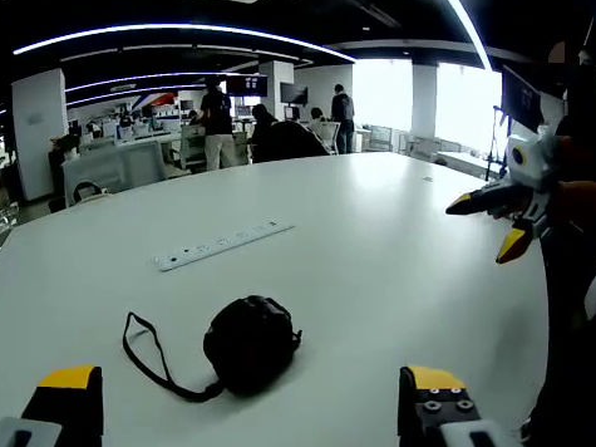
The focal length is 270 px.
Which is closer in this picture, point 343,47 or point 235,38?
point 235,38

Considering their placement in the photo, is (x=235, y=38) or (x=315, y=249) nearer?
(x=315, y=249)

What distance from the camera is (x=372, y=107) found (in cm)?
550.1

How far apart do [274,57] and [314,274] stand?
6.677 metres

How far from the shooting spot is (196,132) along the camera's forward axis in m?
2.723

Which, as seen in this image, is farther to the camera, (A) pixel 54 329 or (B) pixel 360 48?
(B) pixel 360 48

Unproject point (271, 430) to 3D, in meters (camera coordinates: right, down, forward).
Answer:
(-0.017, 0.184, 0.183)

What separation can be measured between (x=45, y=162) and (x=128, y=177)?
13.117 feet

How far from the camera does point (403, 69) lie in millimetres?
4770

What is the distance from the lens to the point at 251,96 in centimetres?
337.8

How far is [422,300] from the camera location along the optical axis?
0.364 metres

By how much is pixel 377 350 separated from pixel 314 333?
0.265 ft

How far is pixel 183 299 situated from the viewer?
0.336 metres

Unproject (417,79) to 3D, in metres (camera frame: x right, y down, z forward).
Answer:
(2.629, -3.089, 4.644)

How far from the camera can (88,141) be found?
3.256 metres

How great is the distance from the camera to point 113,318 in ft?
0.920

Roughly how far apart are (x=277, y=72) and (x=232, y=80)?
3036 millimetres

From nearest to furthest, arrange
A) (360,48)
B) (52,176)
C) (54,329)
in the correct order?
1. (54,329)
2. (52,176)
3. (360,48)

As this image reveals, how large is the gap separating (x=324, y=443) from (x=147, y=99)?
22.851ft

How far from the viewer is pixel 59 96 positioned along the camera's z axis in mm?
2712

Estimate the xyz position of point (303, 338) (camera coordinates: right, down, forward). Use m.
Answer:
(0.008, 0.136, 0.293)

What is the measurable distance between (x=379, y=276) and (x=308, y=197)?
1.299ft

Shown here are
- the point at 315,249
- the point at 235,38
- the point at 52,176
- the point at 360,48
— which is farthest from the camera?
the point at 360,48
